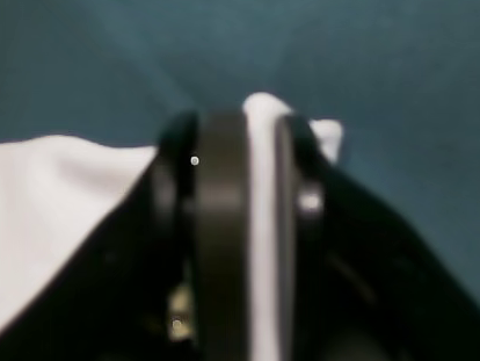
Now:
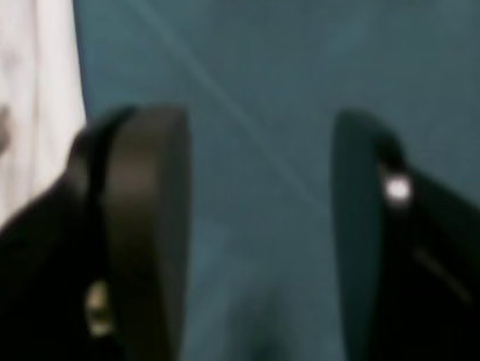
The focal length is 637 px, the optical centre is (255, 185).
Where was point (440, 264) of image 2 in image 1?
on the gripper
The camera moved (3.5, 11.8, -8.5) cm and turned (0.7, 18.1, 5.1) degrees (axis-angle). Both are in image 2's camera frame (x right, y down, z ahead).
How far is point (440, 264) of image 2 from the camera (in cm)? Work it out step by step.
In image 1: it moves with the camera, so can't triangulate
Depth ~ 8.1 cm
